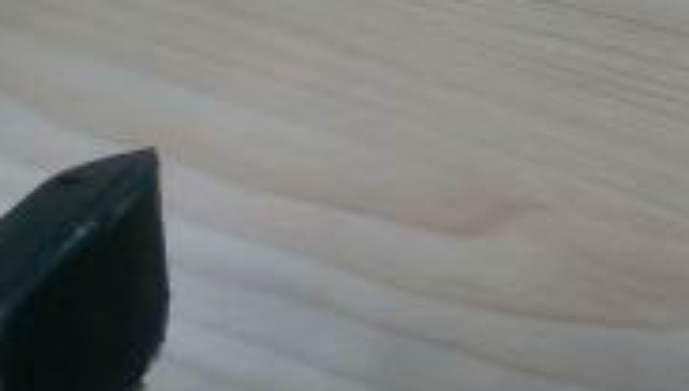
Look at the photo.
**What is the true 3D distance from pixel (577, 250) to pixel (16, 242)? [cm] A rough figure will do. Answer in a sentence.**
Going straight from pixel (577, 250) to pixel (16, 242) covers 11 centimeters.

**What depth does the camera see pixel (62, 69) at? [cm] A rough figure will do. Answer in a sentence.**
Measured from the camera, pixel (62, 69) is 19 centimeters away.

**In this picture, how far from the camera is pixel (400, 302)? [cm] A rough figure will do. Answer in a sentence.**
The distance between the lens and pixel (400, 302) is 15 centimeters.

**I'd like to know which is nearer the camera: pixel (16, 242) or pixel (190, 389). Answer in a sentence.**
Between pixel (190, 389) and pixel (16, 242), the nearer to the camera turns out to be pixel (16, 242).

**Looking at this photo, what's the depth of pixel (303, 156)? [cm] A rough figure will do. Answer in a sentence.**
Pixel (303, 156) is at a depth of 17 centimeters.

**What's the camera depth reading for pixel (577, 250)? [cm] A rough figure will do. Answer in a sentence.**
Pixel (577, 250) appears at a camera distance of 15 centimeters.

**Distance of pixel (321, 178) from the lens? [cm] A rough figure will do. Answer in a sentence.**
Pixel (321, 178) appears at a camera distance of 17 centimeters.

